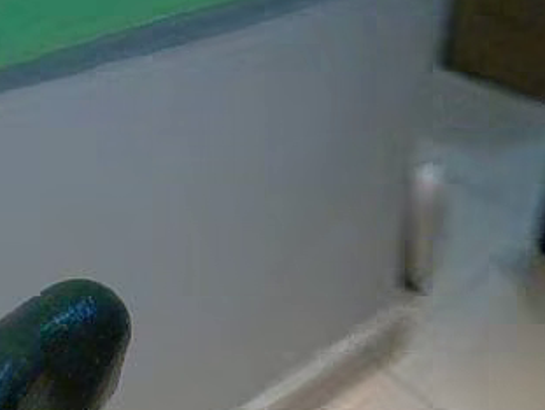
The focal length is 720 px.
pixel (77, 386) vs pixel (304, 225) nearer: pixel (77, 386)
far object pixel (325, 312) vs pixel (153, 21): pixel (325, 312)
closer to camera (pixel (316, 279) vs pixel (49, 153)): pixel (49, 153)
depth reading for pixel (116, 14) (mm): 549
